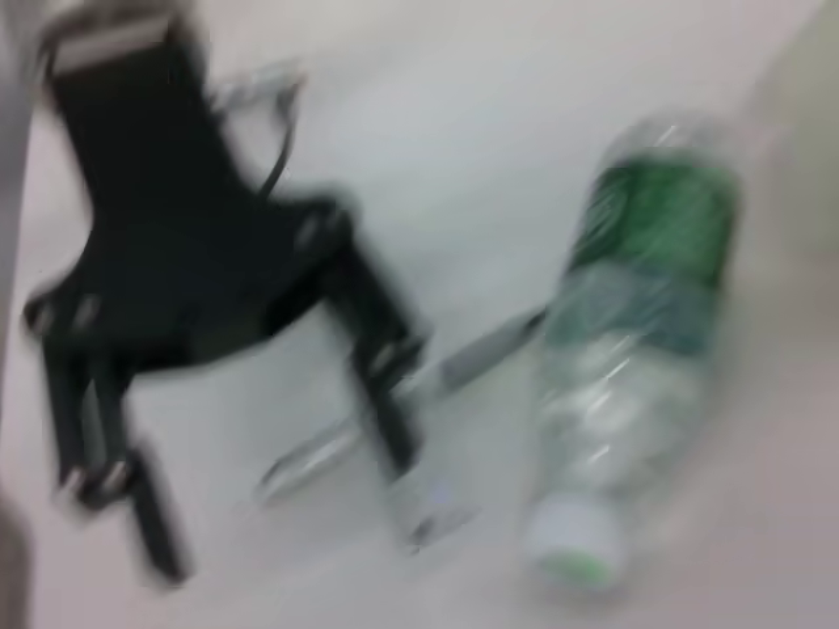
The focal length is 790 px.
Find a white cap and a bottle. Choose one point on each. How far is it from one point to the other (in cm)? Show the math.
White cap: pixel (574, 536), depth: about 23.8 cm
Bottle: pixel (627, 333), depth: about 26.0 cm
Offset across the image: about 6.4 cm
Depth offset = 26.0 - 23.8 = 2.2 cm
Total distance = sqrt(offset across the image^2 + depth offset^2) = sqrt(6.4^2 + 2.2^2) = 6.8 cm
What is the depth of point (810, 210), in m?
0.337
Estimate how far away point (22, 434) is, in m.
0.393
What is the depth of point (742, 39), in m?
0.414
